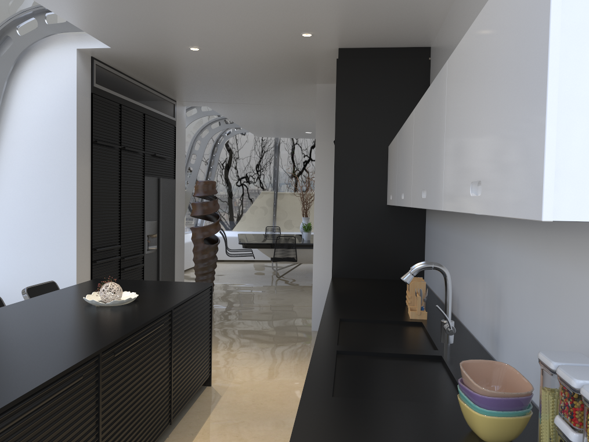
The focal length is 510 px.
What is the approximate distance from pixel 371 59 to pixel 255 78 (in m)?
1.69

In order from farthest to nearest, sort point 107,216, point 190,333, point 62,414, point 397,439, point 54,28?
point 107,216, point 54,28, point 190,333, point 62,414, point 397,439

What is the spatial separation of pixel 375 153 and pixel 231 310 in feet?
11.6

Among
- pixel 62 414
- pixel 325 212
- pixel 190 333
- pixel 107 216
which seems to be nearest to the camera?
pixel 62 414

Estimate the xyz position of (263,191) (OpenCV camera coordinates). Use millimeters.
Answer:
(-763, -720, 12769)

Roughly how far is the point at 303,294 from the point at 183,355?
5023mm

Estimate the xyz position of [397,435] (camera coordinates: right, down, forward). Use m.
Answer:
(0.30, 0.64, 1.53)

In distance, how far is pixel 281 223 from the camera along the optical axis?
1311 cm

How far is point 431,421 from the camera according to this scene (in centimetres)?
163

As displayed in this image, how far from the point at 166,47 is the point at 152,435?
3.28 meters

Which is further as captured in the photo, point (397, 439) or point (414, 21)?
point (414, 21)

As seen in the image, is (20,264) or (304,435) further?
(20,264)

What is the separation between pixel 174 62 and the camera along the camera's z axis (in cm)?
516

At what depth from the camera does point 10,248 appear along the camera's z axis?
4914 mm

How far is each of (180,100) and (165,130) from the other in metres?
0.56

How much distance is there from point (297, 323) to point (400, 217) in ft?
8.09

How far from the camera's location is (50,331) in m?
2.61

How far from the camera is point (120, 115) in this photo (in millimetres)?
5604

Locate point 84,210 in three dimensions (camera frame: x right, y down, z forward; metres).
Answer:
(-2.02, -0.10, 4.94)

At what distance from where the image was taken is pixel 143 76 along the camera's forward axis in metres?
5.78

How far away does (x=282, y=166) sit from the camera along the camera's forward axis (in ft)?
41.7

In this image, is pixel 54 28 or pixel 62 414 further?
pixel 54 28

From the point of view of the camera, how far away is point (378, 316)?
3.11 meters
